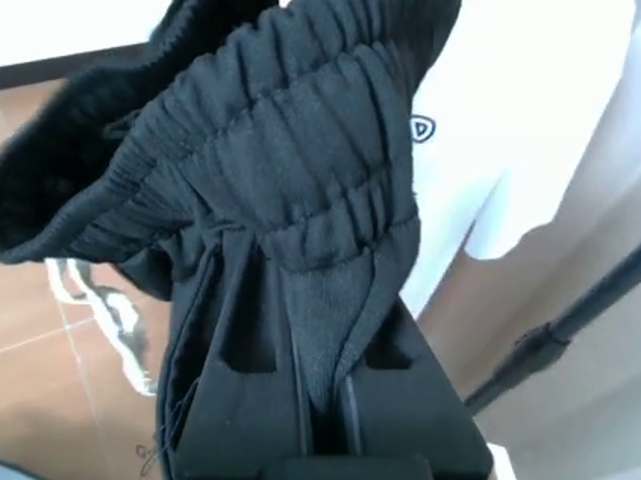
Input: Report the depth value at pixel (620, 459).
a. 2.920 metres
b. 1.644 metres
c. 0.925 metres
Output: c. 0.925 metres
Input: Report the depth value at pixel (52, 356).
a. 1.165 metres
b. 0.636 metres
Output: a. 1.165 metres
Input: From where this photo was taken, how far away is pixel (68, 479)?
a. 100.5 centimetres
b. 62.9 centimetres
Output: a. 100.5 centimetres
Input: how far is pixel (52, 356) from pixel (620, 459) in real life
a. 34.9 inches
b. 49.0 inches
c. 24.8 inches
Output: b. 49.0 inches
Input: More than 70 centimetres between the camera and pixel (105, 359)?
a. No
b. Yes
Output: b. Yes
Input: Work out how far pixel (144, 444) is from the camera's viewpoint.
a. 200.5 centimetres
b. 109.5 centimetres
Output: b. 109.5 centimetres
